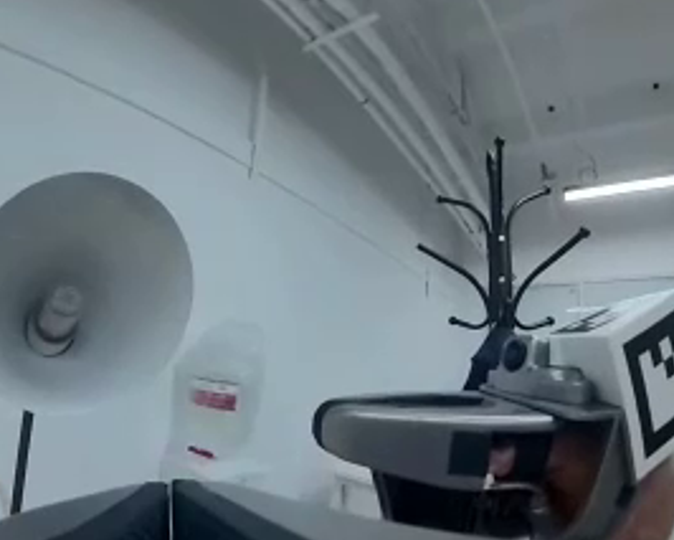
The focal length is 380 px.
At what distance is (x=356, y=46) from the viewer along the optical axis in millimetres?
1992

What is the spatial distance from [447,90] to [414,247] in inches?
51.52

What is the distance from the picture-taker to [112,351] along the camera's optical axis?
25.0cm

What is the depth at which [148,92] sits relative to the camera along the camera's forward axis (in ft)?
4.394

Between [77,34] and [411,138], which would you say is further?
[411,138]

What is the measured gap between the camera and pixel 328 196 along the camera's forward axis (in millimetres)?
2404

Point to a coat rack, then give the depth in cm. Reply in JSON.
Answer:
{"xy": [497, 244], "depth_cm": 92.8}

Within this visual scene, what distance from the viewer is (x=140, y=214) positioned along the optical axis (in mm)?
210

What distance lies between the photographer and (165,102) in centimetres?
141.4

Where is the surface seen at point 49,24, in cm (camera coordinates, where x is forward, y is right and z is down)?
(98.0, -92.4, -93.8)

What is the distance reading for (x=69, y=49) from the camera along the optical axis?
1.049 meters

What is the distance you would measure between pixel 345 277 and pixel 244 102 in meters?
1.194

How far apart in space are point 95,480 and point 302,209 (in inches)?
65.69

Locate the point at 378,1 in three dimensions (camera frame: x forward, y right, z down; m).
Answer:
(2.579, 0.428, -1.852)

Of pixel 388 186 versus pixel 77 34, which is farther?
pixel 388 186

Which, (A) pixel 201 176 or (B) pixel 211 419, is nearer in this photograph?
(B) pixel 211 419

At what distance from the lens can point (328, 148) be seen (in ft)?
8.153

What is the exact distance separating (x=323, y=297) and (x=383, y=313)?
82.6cm
